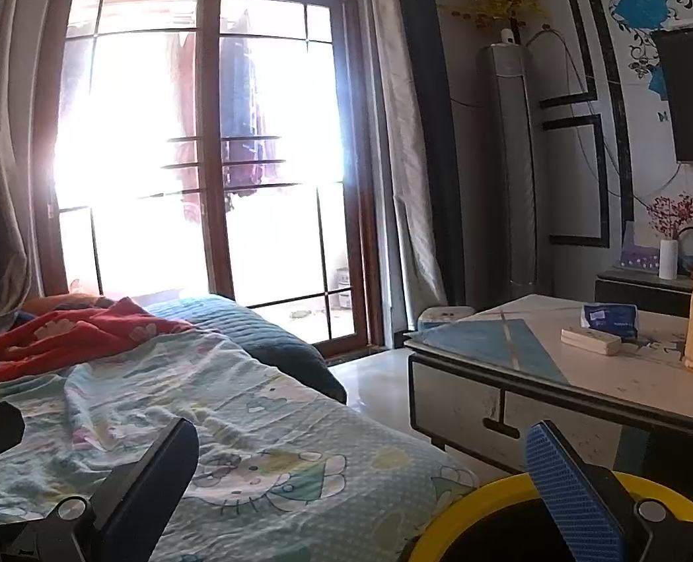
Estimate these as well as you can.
Q: When you look at this photo, can you tell me which of the two, the low table near (630, 394) or pixel (676, 182), is positioned farther away from the camera that took it?
A: pixel (676, 182)
Q: At what distance from the camera does pixel (370, 199) appear?
A: about 223 cm
Q: What's the camera depth reading for the white remote-like bar?
A: about 82 cm
